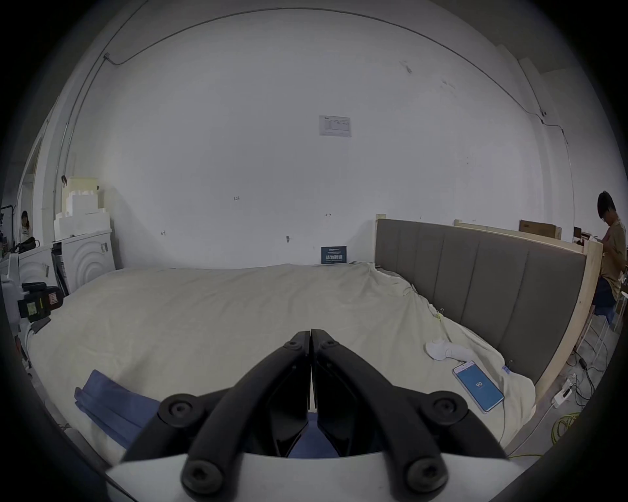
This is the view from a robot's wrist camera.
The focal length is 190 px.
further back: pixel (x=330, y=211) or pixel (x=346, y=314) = Pixel (x=330, y=211).
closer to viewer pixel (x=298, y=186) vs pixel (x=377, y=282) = Pixel (x=377, y=282).
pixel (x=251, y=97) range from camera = 38.6 inches.
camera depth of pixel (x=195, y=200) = 43.2 inches.
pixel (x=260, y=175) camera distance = 44.1 inches.
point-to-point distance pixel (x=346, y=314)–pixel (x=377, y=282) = 12.0 inches.
